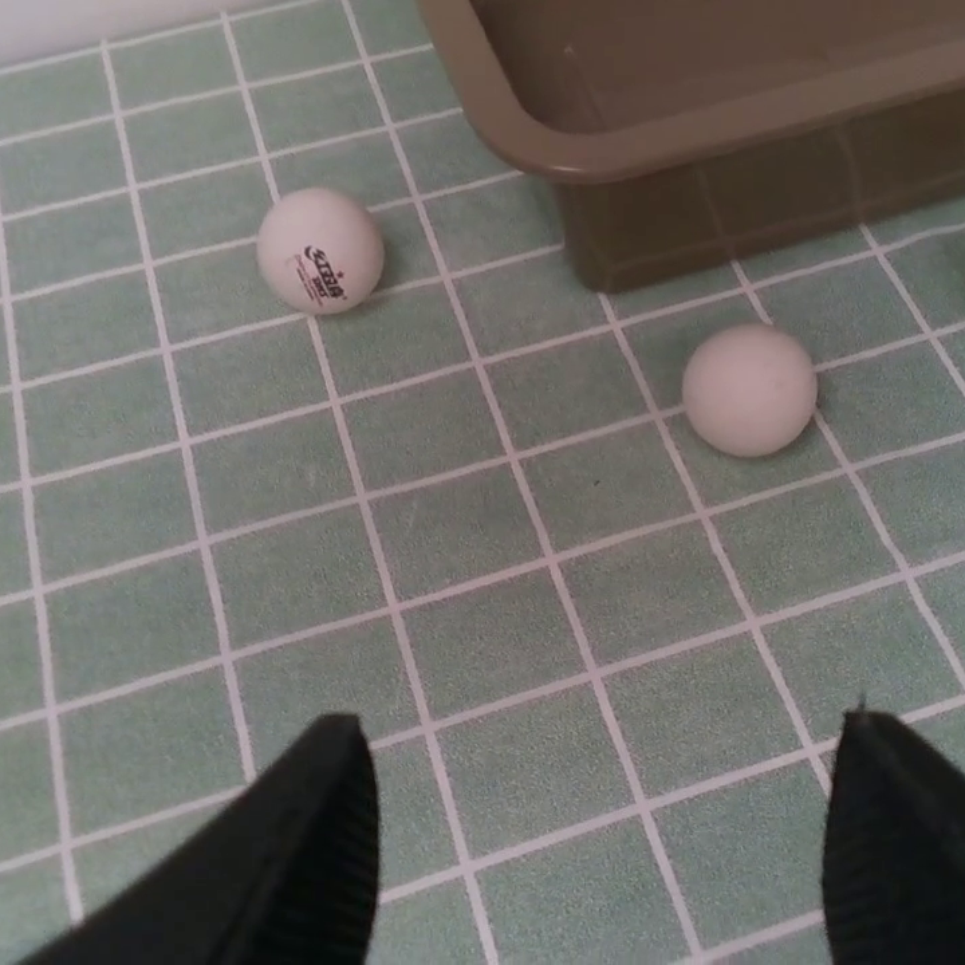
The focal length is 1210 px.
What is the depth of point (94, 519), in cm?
36.6
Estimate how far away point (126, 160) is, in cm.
44.7
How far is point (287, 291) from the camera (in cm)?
38.8
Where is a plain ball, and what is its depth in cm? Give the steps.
Position in the image: (752, 370)
Endpoints: (685, 405), (815, 376)
Span in pixels = √((815 - 685)² + (405 - 376)²) = 133 px
Real span ≈ 3.8 cm
Distance = focal length · real span / span in pixels = 1210 · 3.8 / 133 = 34.6 cm
